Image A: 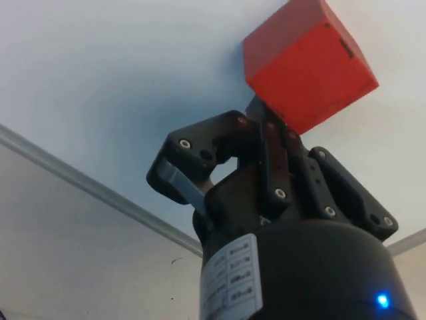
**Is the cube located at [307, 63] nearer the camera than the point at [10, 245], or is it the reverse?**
the cube located at [307, 63]

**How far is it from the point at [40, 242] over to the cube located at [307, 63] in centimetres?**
33.3 centimeters

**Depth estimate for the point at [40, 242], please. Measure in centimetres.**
41.3 centimeters

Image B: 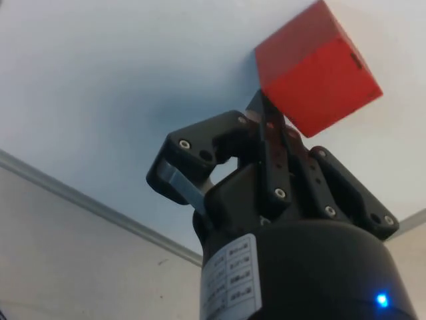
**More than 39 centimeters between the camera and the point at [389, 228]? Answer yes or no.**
no

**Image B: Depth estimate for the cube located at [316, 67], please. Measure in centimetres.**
20.2 centimeters

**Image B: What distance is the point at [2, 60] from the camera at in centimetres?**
28.1 centimeters

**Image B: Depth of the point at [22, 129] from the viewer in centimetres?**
32.3 centimeters

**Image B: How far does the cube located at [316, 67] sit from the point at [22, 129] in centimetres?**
23.7 centimeters

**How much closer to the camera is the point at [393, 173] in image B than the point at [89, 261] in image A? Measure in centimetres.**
8.5 centimeters

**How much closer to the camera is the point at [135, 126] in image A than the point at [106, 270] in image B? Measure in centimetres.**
16.8 centimeters

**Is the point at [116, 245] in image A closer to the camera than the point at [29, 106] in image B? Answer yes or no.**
no

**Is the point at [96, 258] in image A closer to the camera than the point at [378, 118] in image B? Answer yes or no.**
no

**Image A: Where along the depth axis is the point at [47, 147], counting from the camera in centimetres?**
32.2 centimeters

